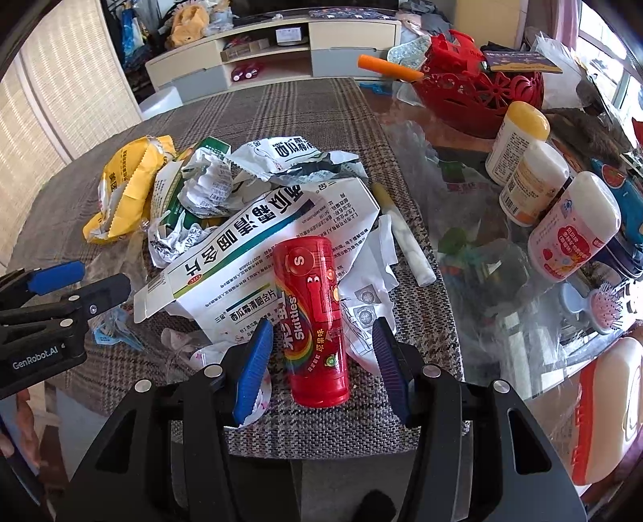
Behind point <204, 296>, at a greater camera distance, sits point <512, 208>, by 6.2 cm.
Point <347, 233> has a depth from the camera of 14.0 cm.
The flattened white carton at <249, 249> has a depth from the camera of 13.3 cm.
Relative to the camera, point <256, 192> sits at a depth of 16.1 cm.
Point <133, 192> appears at a camera distance of 15.4 cm.
Along the camera's viewing axis, point <190, 344> is 14.8 cm out.
